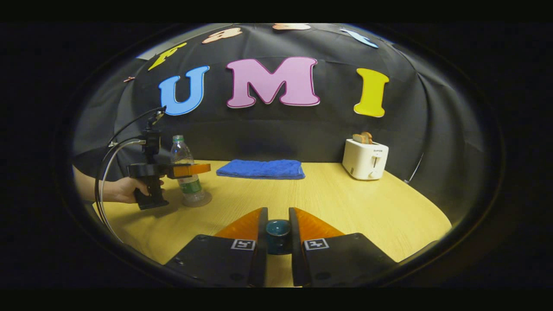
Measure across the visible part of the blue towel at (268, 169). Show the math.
Physical size ≈ 37.2 cm
Edge pixels: (218, 169), (302, 169)
Size in the image = 302 - 218 = 84 px
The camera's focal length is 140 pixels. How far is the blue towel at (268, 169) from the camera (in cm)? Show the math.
Depth = focal length * physical size / size in the image = 140 * 37.2 / 84 = 62.0 cm
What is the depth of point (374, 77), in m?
0.416
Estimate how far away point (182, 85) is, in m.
0.518
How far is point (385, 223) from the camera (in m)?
0.215
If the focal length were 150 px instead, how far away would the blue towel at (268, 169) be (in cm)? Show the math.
Depth = focal length * physical size / size in the image = 150 * 37.2 / 84 = 66.4 cm
